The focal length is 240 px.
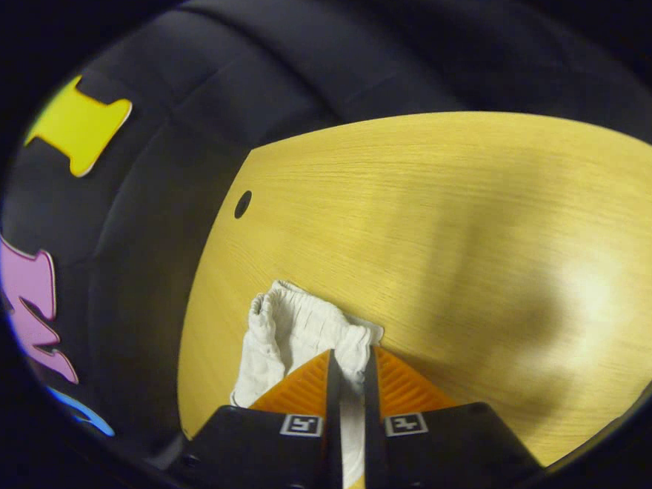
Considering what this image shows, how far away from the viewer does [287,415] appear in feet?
0.206

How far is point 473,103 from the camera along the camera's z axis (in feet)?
1.234

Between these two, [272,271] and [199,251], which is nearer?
[272,271]

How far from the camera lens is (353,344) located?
0.400ft

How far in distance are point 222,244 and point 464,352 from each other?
1.211 feet

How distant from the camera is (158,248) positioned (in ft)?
1.212

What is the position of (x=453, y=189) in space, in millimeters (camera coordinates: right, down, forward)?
(79, -40, 129)

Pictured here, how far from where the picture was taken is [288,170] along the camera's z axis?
0.293 meters

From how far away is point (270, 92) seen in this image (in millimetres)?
390

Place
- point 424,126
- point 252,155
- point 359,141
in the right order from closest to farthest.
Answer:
1. point 424,126
2. point 359,141
3. point 252,155

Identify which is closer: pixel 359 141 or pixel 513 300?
pixel 513 300

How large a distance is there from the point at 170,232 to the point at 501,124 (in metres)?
0.507

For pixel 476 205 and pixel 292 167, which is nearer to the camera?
pixel 476 205

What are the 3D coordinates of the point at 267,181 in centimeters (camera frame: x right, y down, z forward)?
(-8.8, -10.5, 32.9)

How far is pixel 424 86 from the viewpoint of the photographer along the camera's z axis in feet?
1.204

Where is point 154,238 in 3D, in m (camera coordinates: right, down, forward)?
(-0.323, -0.016, 0.359)

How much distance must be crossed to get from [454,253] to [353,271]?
0.236 ft

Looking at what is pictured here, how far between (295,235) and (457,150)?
165 millimetres

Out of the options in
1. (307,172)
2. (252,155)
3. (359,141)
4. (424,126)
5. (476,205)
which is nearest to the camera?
(476,205)

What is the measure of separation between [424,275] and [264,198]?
0.812 ft

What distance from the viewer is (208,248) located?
1.375ft

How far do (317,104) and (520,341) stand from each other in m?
0.549

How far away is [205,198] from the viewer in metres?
0.432
